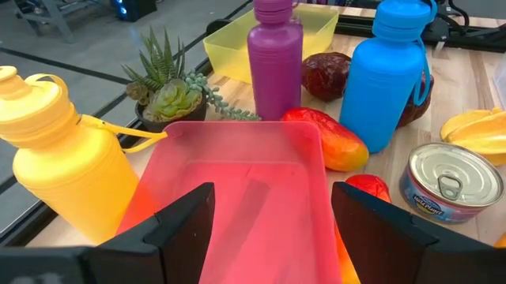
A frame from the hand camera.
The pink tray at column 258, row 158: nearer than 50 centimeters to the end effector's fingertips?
Yes

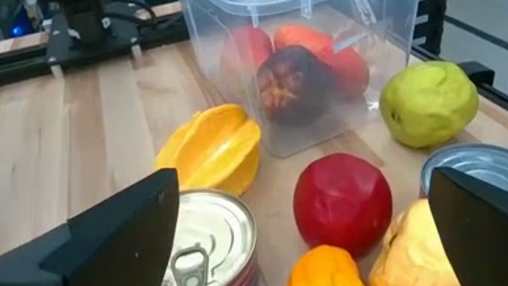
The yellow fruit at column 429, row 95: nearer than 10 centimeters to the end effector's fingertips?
No

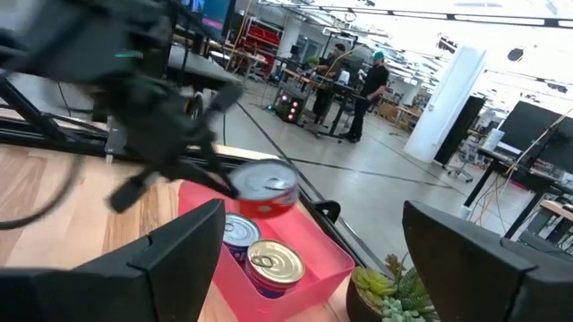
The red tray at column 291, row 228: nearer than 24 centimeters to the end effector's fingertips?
No

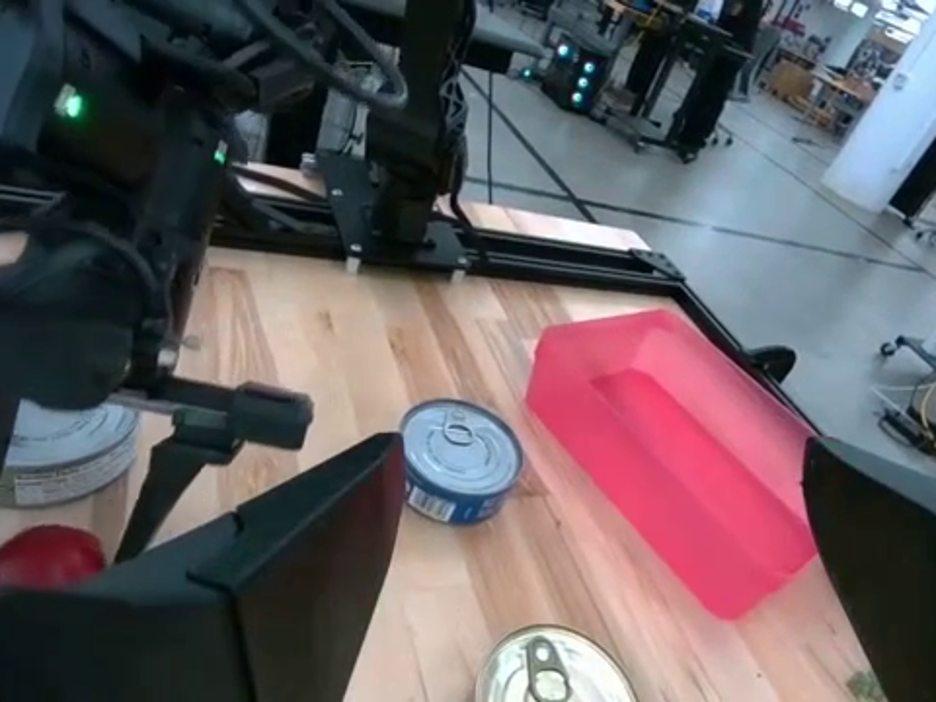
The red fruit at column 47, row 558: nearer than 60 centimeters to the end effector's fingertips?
Yes

